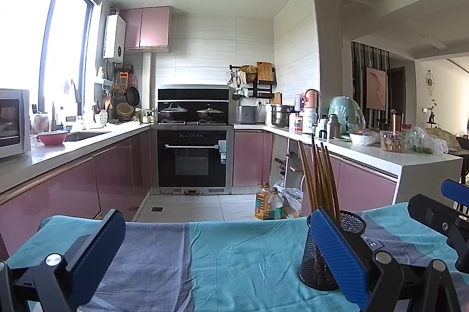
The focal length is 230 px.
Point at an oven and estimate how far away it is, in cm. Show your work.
Location: (193, 155)
Edge pixels: (157, 159), (232, 159)
Apparent size = 232 - 157 = 75 px
True size: about 80.6 cm
Depth = focal length * true size / apparent size = 230 * 80.6 / 75 = 247.2 cm
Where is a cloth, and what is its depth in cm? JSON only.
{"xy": [193, 306], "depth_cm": 23.6}
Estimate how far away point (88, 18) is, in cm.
187.9
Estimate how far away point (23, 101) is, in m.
0.63
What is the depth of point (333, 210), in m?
0.30
